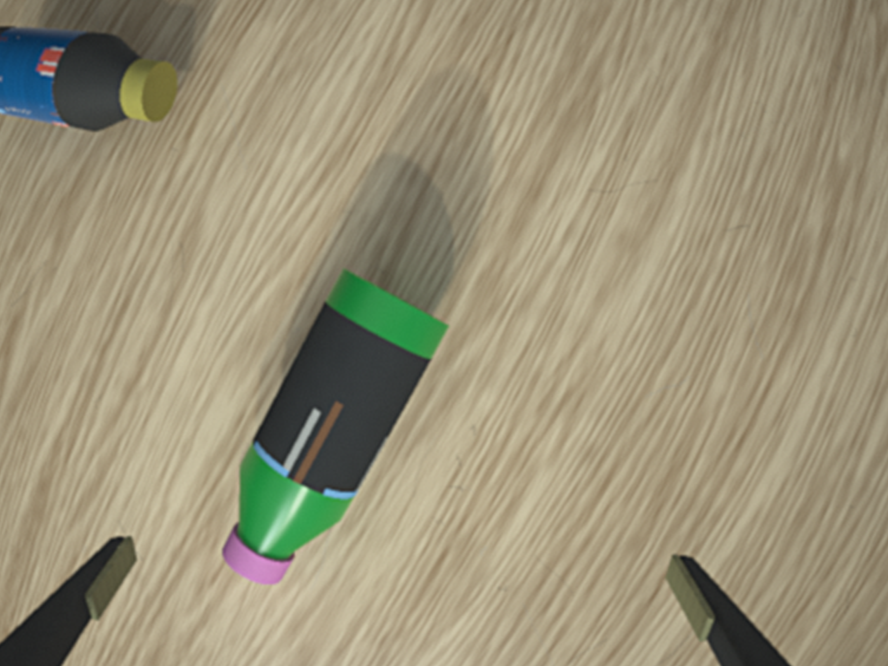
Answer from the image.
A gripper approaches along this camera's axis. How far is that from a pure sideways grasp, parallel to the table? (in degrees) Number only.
87
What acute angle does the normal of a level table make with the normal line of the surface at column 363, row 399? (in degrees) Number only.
26
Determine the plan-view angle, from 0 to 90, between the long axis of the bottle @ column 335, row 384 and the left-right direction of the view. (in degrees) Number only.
61
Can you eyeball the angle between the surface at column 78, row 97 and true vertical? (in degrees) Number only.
44
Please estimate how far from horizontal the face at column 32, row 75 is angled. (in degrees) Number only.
18
